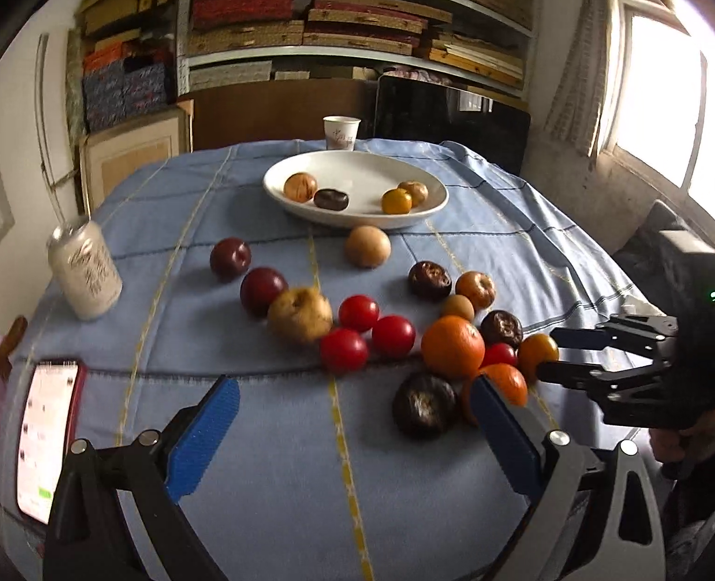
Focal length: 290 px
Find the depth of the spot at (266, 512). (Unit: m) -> 0.117
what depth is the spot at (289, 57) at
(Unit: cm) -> 100.2
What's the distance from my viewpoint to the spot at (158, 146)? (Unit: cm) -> 94.6
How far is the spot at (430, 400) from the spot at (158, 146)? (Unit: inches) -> 56.0
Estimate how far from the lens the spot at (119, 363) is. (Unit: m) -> 0.169
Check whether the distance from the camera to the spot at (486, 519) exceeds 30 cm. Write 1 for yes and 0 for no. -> 0
